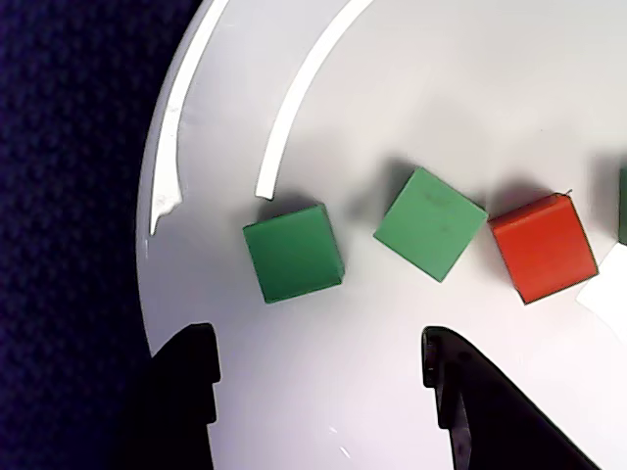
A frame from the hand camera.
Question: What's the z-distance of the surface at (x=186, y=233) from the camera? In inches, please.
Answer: about 5.8 inches

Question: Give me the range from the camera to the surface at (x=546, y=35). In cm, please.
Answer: about 13.5 centimetres

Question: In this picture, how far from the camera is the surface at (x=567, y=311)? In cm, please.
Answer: about 14.0 centimetres

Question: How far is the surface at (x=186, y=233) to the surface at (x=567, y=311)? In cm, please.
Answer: about 11.1 centimetres

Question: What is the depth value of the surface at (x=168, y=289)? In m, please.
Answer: about 0.149 metres

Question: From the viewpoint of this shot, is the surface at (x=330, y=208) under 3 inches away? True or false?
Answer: false

